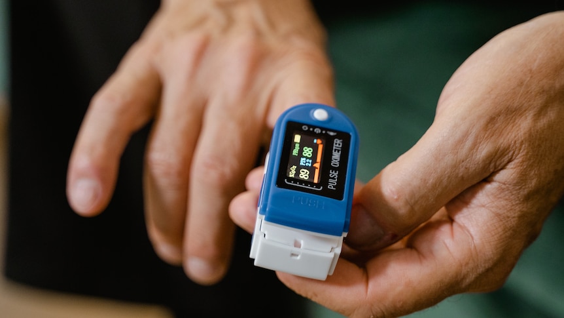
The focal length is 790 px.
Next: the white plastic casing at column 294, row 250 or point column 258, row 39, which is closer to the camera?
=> The white plastic casing at column 294, row 250
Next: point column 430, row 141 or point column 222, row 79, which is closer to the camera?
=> Point column 430, row 141
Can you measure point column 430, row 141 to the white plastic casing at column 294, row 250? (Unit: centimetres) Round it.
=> 6 cm
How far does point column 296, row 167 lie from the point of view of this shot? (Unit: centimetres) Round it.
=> 30 cm
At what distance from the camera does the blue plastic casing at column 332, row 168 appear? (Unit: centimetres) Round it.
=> 30 cm
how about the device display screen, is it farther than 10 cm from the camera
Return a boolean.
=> True
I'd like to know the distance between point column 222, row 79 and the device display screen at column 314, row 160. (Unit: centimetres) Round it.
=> 11 cm
